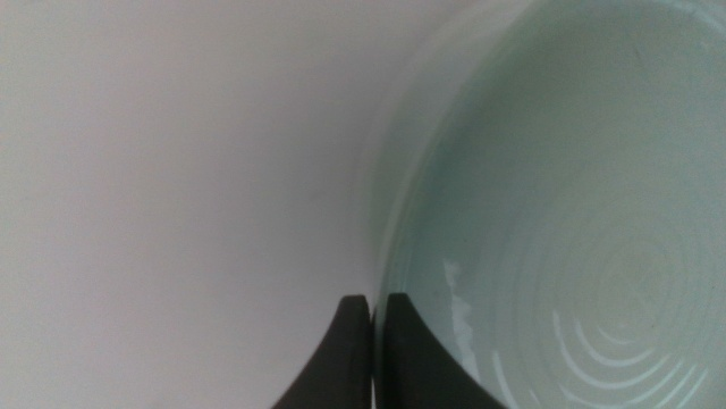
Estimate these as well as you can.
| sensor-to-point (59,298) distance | 20.2 centimetres. |
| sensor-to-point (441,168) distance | 14.4 centimetres. |
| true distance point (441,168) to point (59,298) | 16.0 centimetres. |
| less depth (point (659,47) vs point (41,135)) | Point (659,47). |
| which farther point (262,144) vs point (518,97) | Point (262,144). |
